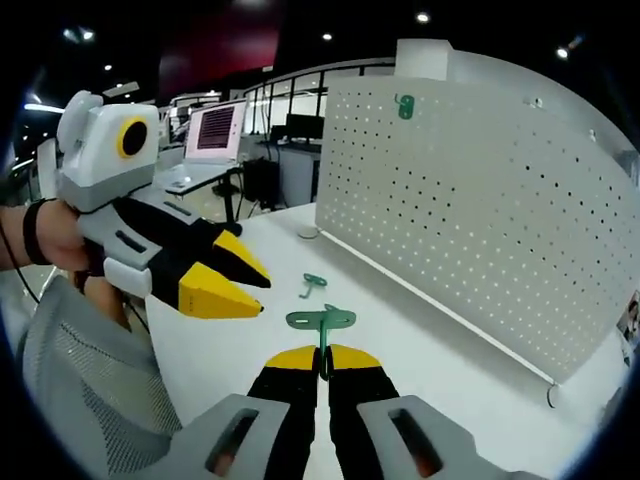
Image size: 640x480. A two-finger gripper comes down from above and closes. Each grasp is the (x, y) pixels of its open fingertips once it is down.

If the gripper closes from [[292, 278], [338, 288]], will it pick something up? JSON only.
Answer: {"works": true}

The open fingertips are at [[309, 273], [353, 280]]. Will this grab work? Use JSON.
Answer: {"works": false, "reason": "misses"}

